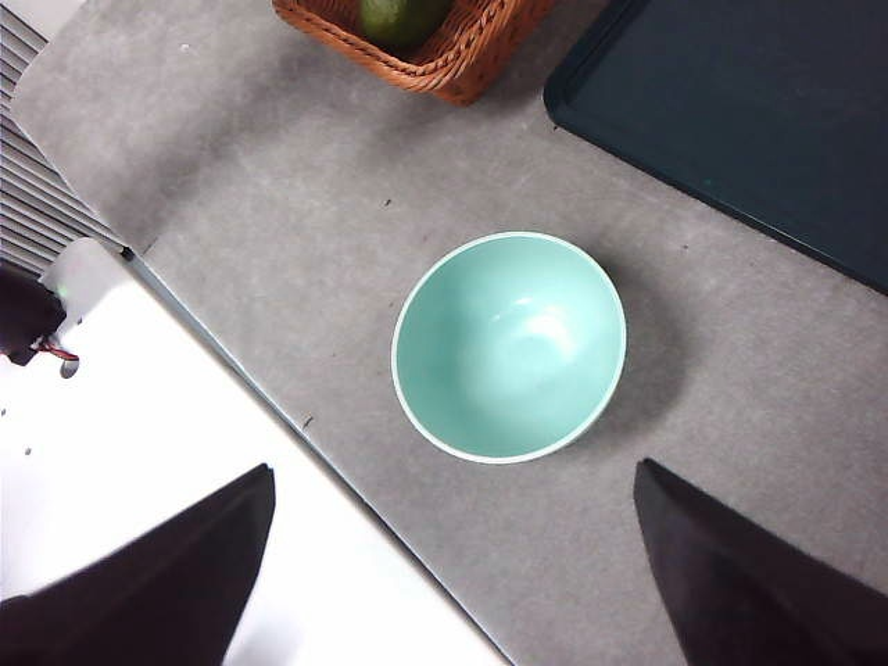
> Robot, how far forward along the gripper's pointing direction is the teal bowl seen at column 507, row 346 from your fingertips? No need to be exact.
Close to 230 mm.
> Should the TCP slide left or right to align with the teal bowl?
I'd say right.
